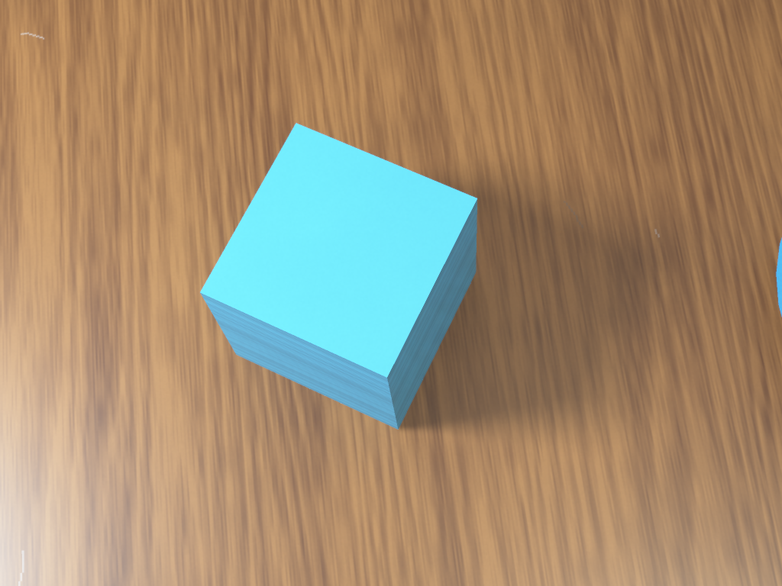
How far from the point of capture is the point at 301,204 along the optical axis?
304 mm

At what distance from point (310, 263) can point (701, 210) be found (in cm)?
12.1

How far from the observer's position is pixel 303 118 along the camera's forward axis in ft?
1.211

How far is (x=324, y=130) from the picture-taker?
36.7cm

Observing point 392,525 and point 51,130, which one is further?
point 51,130

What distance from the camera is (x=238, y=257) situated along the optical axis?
0.985 feet

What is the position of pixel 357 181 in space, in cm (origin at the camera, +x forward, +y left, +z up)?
(30.6, 0.8, 2.7)

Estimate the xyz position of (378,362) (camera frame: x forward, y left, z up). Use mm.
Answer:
(289, 3, -16)

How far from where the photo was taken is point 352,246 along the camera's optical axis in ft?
0.983

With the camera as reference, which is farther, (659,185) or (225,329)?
(659,185)

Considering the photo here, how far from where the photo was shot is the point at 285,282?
0.976 ft

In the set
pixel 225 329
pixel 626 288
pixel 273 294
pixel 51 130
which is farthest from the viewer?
pixel 51 130

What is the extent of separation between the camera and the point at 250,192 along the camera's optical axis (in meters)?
0.362

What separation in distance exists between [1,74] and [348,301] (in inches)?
6.09

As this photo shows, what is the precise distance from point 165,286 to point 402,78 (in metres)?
0.094

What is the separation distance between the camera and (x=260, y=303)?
29.6 cm

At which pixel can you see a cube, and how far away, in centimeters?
[345,274], 29.7 centimeters
